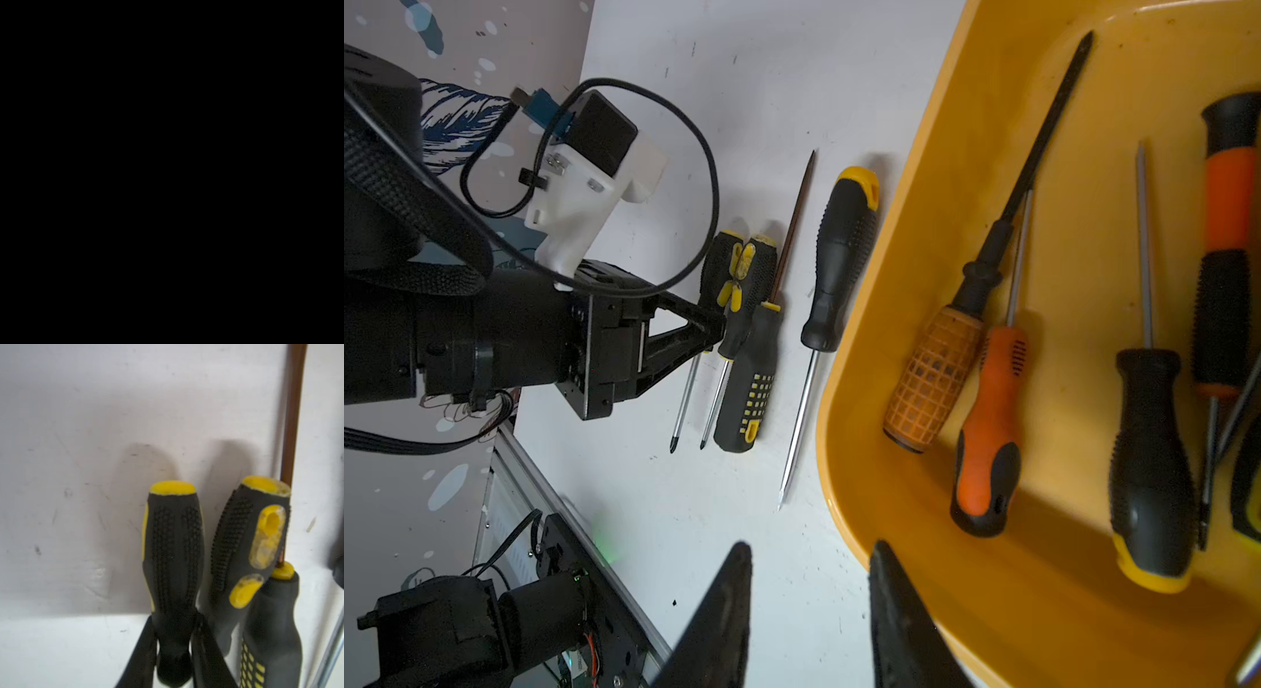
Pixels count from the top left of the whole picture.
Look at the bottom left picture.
Required end-effector translation to the screwdriver at pixel (173,547)?
It's 0.0 cm left, 4.9 cm up and 0.9 cm back.
